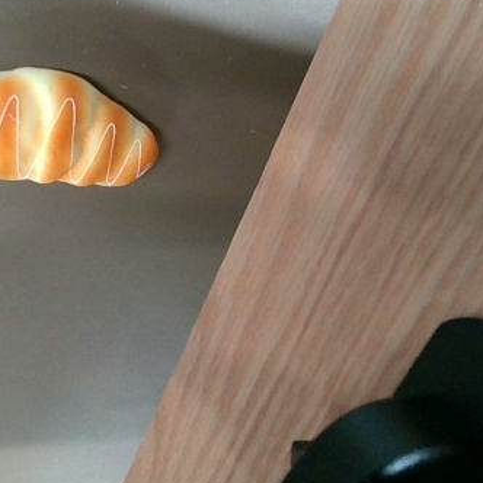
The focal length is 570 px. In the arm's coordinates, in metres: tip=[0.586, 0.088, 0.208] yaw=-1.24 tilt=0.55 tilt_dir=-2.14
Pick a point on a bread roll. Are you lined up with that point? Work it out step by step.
Bread roll: at (34, 125)
Spot straight below the gripper: (22, 169)
Gap right in the image: about 0.009 m
Gap up in the image: about 0.024 m
Image right, in the arm's axes = (cos(yaw), sin(yaw)) = (cos(-1.24), sin(-1.24)) = (0.325, -0.946)
Image up, in the arm's axes = (-sin(yaw), cos(yaw)) = (0.946, 0.325)
Move = gap right * image right + gap up * image up = 0.009 * (0.325, -0.946) + 0.024 * (0.946, 0.325) = (0.026, -0.001) m
New position = tip + move = (0.586, 0.088) + (0.026, -0.001) = (0.612, 0.087) m
Length of the move = sqrt(0.026^2 + (-0.001)^2) = 0.026 m
Lined up (within 0.02 m)? 0.026 >= 0.02, so no
